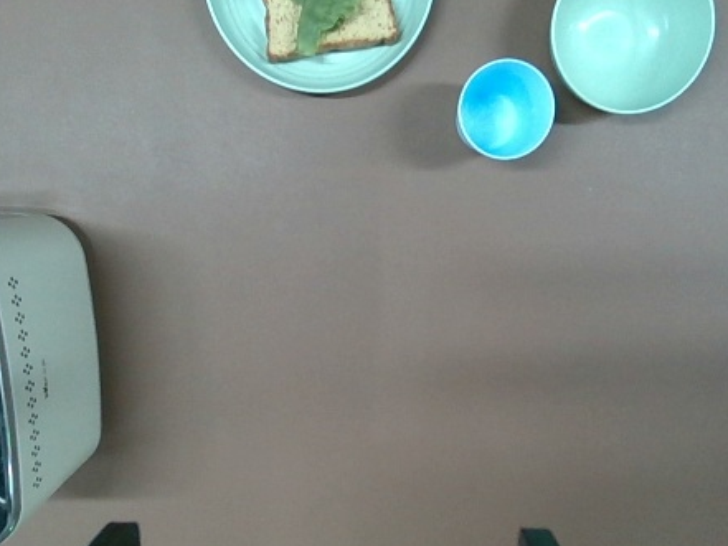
Give me the range from the camera to point 547,505. Report lengths in cm. Tell me briefly.
=> Relative to the camera, point 547,505 sits at a depth of 64.6 centimeters.
Let me check the distance from point 157,53 to point 547,505. Report lengths in cm. Tell me briefly.
=> The real-world distance between point 157,53 and point 547,505 is approximately 58.1 centimeters.
Determine whether point 560,149 is located at a distance greater than 100 centimeters from the camera.
=> No.
What depth would a depth sensor at the camera report for point 421,456? Report lengths in cm. Tell me briefly.
=> In camera coordinates, point 421,456 has a depth of 64.0 centimeters.
Give me the depth of point 274,5. Report lengths in cm. Tell me briefly.
=> Point 274,5 is at a depth of 56.4 centimeters.
Distance of point 421,456 relative to point 274,5? Report lengths in cm. Tell me briefly.
=> Between point 274,5 and point 421,456, the distance is 44.3 centimeters.
What's the depth of point 157,53 in this frame? Report lengths in cm. Tell me briefly.
=> Measured from the camera, point 157,53 is 59.2 centimeters away.
